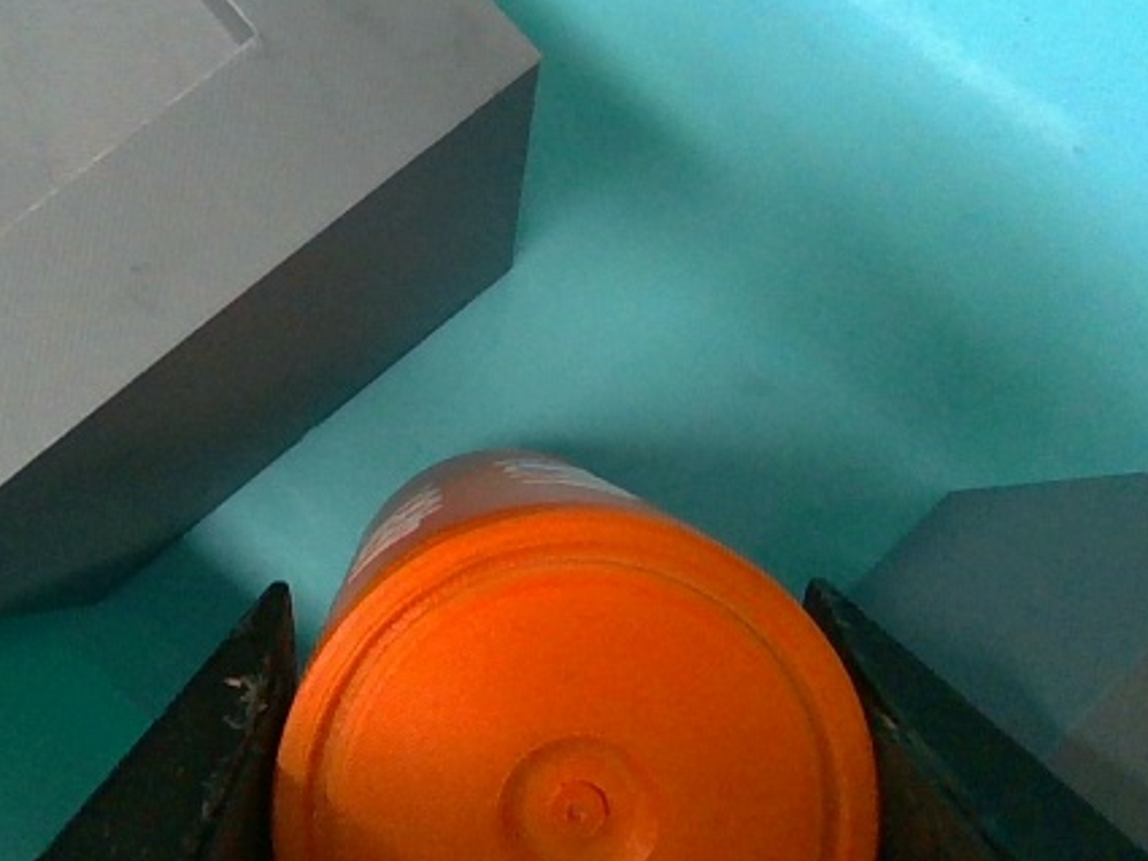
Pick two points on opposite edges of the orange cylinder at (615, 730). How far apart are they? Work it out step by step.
Real size ≈ 4.3 cm
Opposite edges: (287, 730), (865, 730)
Size in pixels = 865 - 287 = 578 px
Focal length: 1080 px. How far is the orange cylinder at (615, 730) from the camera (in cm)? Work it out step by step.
Depth = focal length · real size / size in pixels = 1080 · 4.3 / 578 = 8.0 cm
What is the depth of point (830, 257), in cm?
18.0
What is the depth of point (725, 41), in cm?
18.7
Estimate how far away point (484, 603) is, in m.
0.08
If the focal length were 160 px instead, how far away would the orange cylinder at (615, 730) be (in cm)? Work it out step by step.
Depth = focal length · real size / size in pixels = 160 · 4.3 / 578 = 1.2 cm
